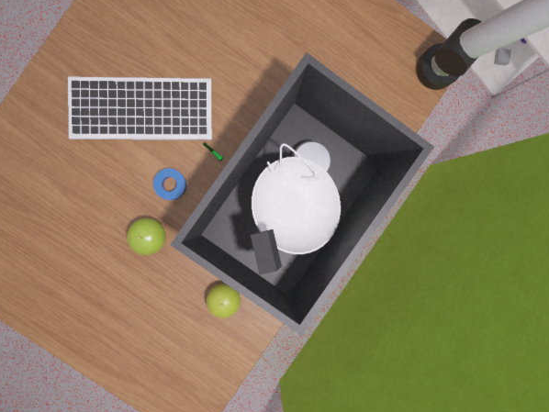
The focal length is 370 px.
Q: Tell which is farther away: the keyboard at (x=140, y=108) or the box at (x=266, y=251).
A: the keyboard
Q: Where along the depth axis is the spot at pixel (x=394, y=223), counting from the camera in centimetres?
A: 147.2 cm
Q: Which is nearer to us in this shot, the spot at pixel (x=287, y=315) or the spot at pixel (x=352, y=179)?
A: the spot at pixel (x=287, y=315)
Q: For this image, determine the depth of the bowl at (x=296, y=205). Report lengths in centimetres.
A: 74.7 cm
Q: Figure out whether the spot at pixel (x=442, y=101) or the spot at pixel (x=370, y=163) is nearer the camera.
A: the spot at pixel (x=370, y=163)
